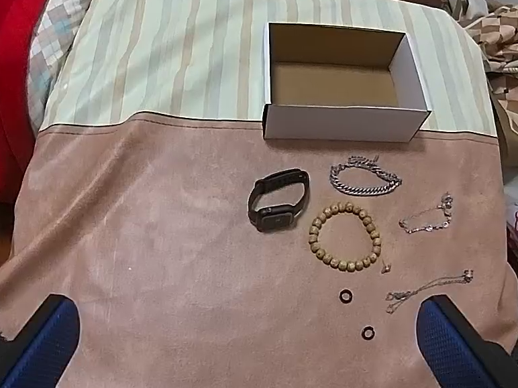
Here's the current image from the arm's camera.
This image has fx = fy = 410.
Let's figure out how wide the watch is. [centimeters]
About 6.6 centimetres
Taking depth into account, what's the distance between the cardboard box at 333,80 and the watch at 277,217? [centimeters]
About 20.4 centimetres
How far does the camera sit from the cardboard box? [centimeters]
About 50.3 centimetres
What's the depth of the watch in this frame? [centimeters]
About 40.8 centimetres
